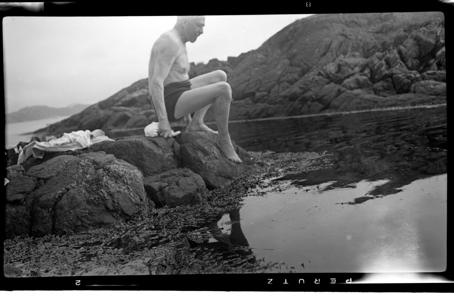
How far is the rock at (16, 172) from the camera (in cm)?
419.5
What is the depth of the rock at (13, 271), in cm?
359.4
